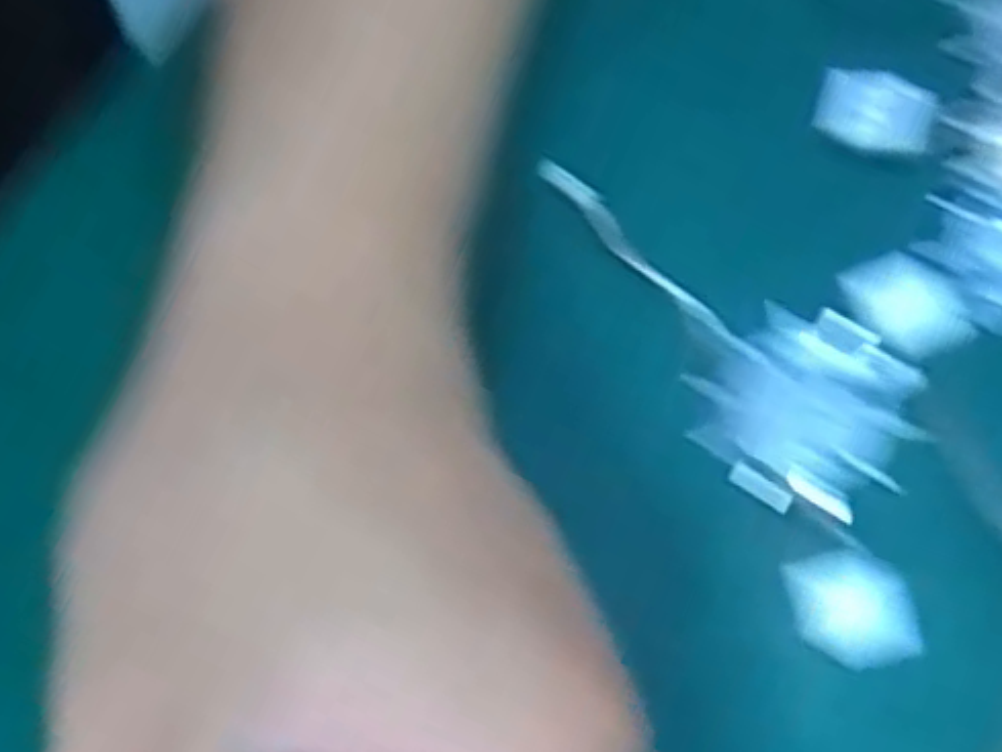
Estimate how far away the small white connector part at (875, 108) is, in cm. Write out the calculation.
Endpoints: (813, 113), (939, 113)
True size ≈ 2.7 cm
Size in pixels = 939 - 813 = 126 px
Focal length ≈ 1220 px
Distance from the camera = focal length * true size / size in pixels = 1220 * 2.7 / 126 = 26.1 cm
